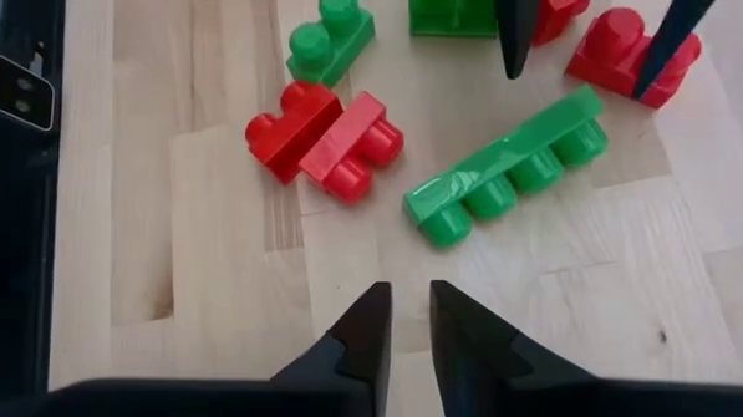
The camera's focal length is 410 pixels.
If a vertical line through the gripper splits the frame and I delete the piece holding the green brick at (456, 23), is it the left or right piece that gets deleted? Right.
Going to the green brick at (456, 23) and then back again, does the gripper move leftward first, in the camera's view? No.
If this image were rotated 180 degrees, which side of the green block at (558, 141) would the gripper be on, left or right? Right.
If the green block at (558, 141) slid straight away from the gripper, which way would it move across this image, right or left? Right.
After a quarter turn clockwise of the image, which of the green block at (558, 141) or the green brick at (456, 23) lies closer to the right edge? The green brick.
